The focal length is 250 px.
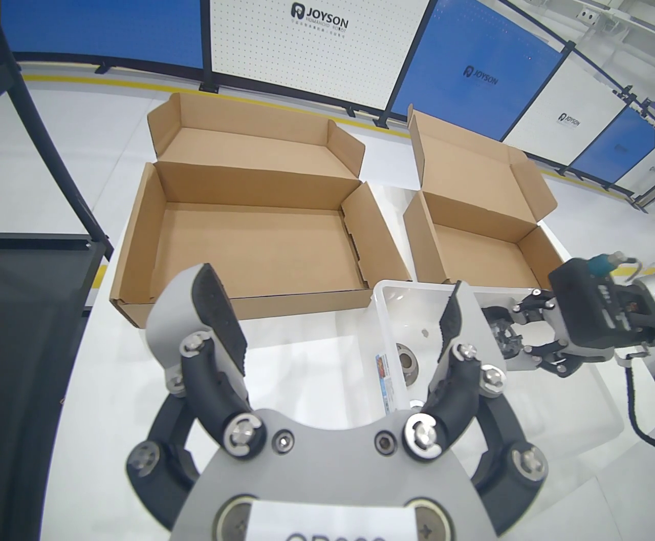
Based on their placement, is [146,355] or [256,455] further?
[146,355]

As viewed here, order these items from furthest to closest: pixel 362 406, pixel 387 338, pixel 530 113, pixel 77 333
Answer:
pixel 530 113 → pixel 77 333 → pixel 362 406 → pixel 387 338

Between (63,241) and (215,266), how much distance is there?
1.388 feet

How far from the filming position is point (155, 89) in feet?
4.985

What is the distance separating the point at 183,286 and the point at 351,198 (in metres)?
0.383

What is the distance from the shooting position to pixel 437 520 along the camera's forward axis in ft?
0.161

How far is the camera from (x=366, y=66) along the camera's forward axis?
166.8cm

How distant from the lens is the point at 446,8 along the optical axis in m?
1.438

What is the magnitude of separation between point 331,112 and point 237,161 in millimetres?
1809

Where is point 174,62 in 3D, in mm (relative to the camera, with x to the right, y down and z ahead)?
(-979, -1351, 1482)

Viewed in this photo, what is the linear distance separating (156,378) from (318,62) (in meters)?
2.060

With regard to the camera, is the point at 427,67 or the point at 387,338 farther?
the point at 427,67

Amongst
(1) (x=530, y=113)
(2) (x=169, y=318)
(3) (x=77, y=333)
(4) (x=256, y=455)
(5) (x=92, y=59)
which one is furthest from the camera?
(1) (x=530, y=113)

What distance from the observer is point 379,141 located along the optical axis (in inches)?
72.01

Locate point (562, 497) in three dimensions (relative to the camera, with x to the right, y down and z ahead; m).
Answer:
(0.308, 0.294, 0.273)

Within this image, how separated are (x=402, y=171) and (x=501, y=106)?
1.228m

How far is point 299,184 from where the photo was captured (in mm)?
400

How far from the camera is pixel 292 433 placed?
6.3 centimetres

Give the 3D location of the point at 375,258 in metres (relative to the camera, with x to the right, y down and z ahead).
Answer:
(0.074, -0.019, 0.366)

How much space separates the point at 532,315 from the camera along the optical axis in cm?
27.0

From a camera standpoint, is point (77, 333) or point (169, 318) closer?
point (169, 318)

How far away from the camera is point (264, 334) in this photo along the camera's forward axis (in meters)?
0.301

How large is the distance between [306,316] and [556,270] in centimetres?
26.4
